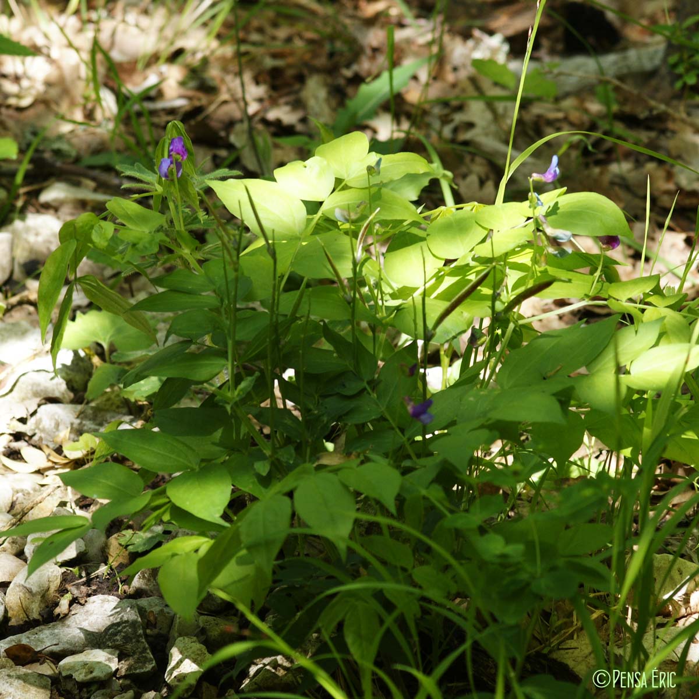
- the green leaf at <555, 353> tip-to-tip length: 2.5 inches
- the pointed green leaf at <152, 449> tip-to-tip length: 2.0 inches
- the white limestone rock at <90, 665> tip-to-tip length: 1.2 inches
